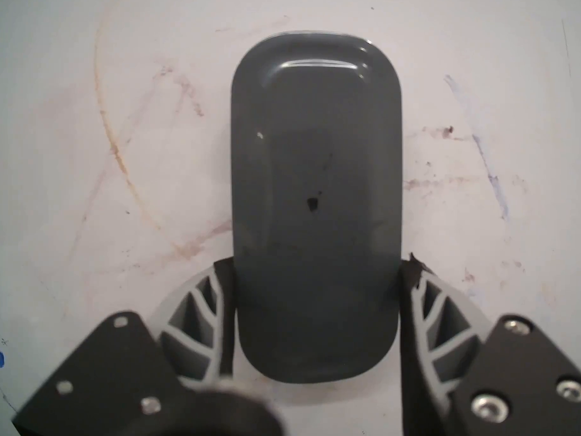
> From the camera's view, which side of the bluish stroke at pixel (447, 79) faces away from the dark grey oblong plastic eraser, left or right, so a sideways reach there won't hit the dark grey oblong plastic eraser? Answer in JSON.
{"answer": "right"}
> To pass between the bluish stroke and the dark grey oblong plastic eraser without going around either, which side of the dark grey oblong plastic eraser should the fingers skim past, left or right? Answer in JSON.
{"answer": "right"}
